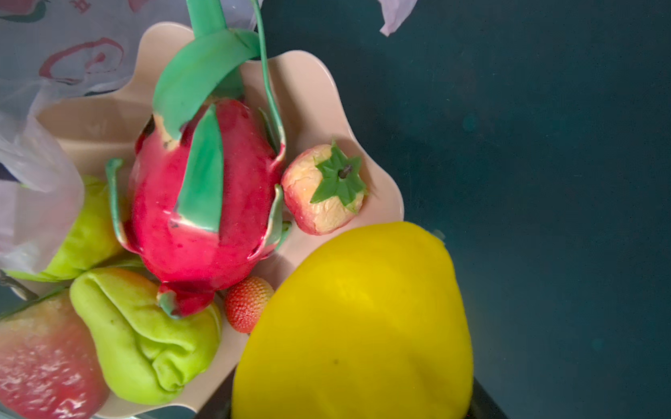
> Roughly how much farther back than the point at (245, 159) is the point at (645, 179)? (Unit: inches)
The difference in camera distance, the point at (645, 179) minus the point at (245, 159), is 2.6in.
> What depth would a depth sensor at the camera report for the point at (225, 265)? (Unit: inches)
The distance from the camera to the point at (225, 265) comes out to 6.5in.
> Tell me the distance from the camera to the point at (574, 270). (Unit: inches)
In camera coordinates, the point at (574, 270) has a depth of 9.0in.
